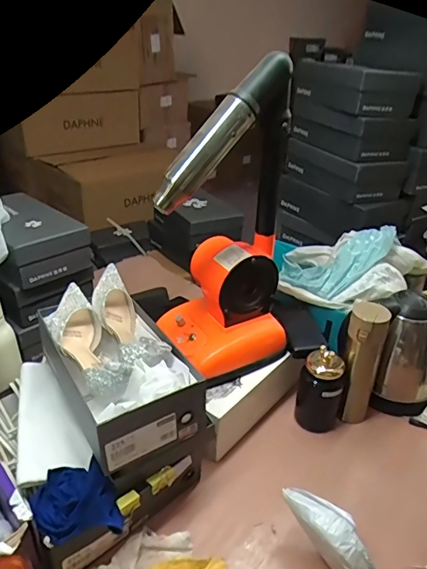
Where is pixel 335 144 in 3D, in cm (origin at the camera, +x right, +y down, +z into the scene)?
(29.1, -33.4, 109.0)

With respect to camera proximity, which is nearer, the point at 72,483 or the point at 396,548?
the point at 72,483

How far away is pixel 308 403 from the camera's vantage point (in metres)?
0.872

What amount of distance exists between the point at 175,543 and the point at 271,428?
10.43 inches

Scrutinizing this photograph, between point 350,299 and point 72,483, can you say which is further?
point 350,299

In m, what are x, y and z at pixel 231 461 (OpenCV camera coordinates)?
(0.031, 0.305, 0.788)

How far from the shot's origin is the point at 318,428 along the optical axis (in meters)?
0.881

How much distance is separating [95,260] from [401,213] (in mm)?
1230

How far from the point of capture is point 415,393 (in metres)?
0.891

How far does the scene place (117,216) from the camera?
2129 mm

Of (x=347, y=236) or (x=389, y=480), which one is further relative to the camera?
(x=347, y=236)

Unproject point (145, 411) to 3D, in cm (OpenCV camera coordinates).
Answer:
(-8.8, 16.3, 58.4)

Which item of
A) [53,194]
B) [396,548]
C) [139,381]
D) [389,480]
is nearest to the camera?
[139,381]

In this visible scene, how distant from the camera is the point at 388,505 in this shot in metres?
0.749

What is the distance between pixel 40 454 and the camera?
673 millimetres

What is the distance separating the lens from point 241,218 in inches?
53.08

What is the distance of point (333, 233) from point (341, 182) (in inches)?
5.17

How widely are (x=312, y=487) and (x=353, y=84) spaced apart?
31.75 inches

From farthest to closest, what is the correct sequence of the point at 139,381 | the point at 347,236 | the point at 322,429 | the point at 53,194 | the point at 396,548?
the point at 53,194 → the point at 347,236 → the point at 322,429 → the point at 396,548 → the point at 139,381

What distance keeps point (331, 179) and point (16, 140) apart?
1.977 m

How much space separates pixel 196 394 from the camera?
0.631m

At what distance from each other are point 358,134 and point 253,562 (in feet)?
2.743

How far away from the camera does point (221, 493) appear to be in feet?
2.461
